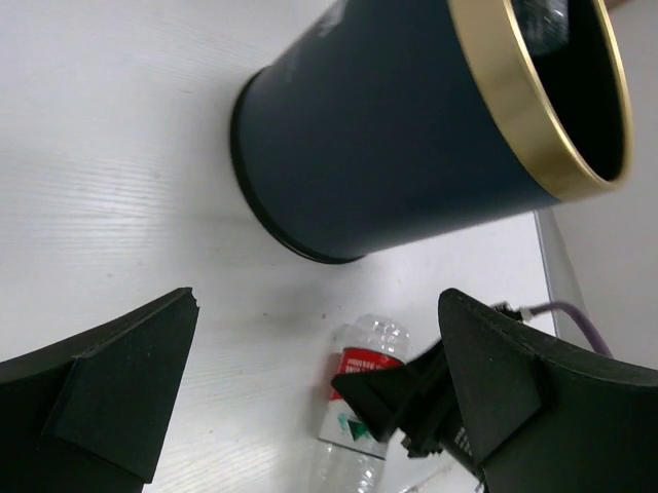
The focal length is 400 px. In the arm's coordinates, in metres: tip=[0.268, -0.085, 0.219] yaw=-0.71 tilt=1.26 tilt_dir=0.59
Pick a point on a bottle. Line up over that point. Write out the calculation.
Bottle: pixel (348, 466)
Going straight down, the gripper lands at: (151, 331)
Offset right in the picture ~ 0.178 m
Offset up in the picture ~ -0.117 m
Picture right, in the arm's axes = (cos(yaw), sin(yaw)) = (cos(-0.71), sin(-0.71)) = (0.758, -0.652)
Picture up, in the arm's axes = (-sin(yaw), cos(yaw)) = (0.652, 0.758)
Move = offset right * picture right + offset up * picture up = 0.178 * (0.758, -0.652) + (-0.117) * (0.652, 0.758) = (0.059, -0.205) m
Target = tip + move = (0.268, -0.085) + (0.059, -0.205) = (0.327, -0.290) m
Length of the move = sqrt(0.059**2 + (-0.205)**2) = 0.213 m
Already lined up (within 0.02 m)? 0.213 >= 0.02, so no
